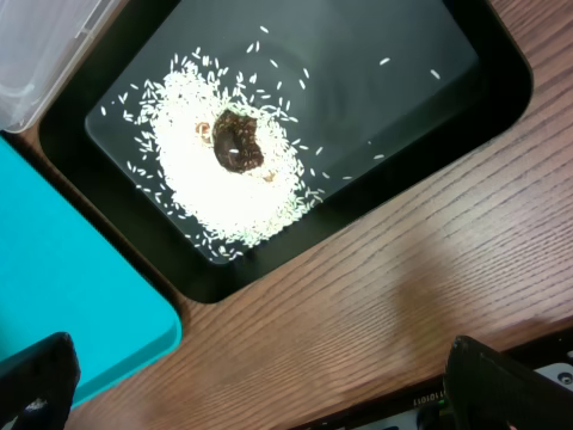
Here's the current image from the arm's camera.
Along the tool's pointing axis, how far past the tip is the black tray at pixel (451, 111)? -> 173 millimetres
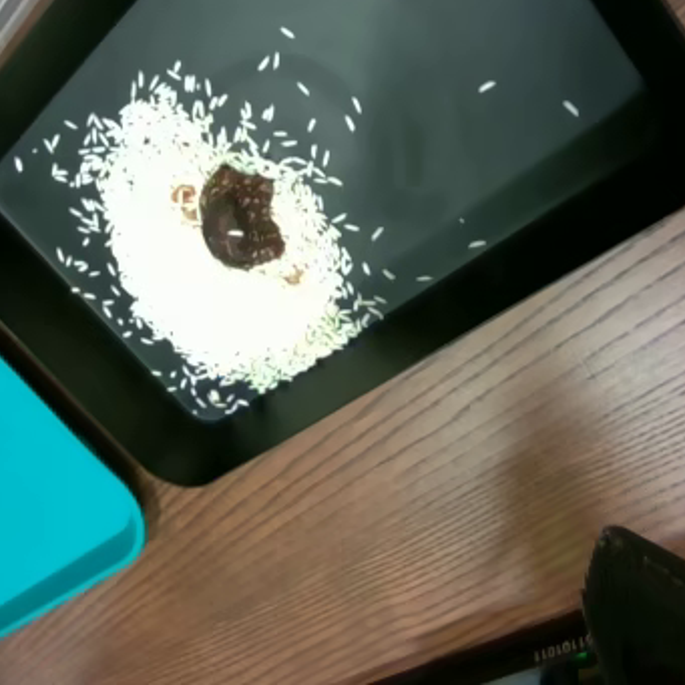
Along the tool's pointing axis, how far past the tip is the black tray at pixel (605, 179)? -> 171 millimetres
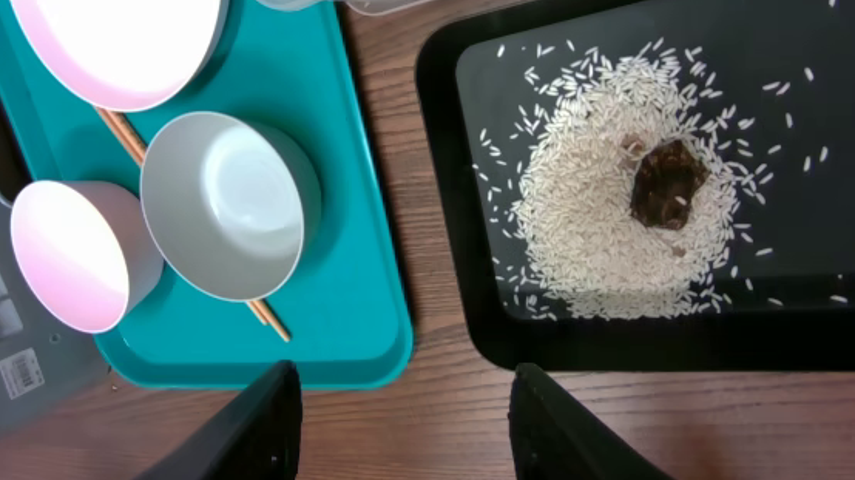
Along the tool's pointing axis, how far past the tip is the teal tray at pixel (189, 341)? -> 259 millimetres
